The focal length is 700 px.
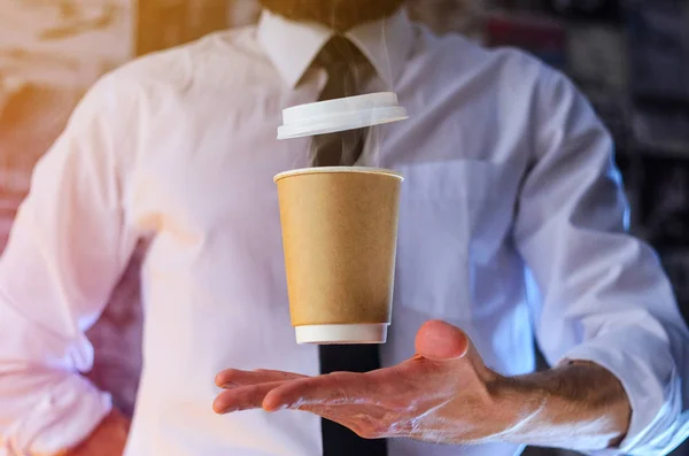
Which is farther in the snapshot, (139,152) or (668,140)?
(668,140)

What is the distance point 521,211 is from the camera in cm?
83

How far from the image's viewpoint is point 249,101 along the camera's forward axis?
0.78m

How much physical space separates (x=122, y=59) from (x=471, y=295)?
18.2 inches

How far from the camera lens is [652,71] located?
121 centimetres

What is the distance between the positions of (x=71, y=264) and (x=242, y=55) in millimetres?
303

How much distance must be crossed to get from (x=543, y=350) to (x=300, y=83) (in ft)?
1.41

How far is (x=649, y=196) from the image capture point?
1.16m

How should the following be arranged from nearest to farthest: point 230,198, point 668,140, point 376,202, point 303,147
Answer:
1. point 376,202
2. point 303,147
3. point 230,198
4. point 668,140

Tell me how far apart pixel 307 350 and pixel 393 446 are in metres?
0.13

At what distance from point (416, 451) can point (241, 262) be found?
261mm

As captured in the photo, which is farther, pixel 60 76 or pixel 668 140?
pixel 668 140

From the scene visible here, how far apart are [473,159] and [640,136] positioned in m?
0.49

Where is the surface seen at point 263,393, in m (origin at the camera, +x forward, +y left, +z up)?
(0.44, 0.05, -0.11)

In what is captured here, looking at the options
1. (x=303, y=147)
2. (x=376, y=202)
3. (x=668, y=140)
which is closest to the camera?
(x=376, y=202)

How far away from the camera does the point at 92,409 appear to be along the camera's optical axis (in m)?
0.71

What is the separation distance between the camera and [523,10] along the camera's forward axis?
1.09 m

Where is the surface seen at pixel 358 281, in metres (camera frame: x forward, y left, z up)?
(0.51, -0.01, -0.04)

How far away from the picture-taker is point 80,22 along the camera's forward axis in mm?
748

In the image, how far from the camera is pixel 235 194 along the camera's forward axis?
0.74m

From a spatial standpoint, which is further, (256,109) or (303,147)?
(256,109)

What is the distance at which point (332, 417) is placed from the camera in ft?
1.66

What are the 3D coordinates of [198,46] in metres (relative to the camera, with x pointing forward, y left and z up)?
(0.81, 0.17, 0.21)
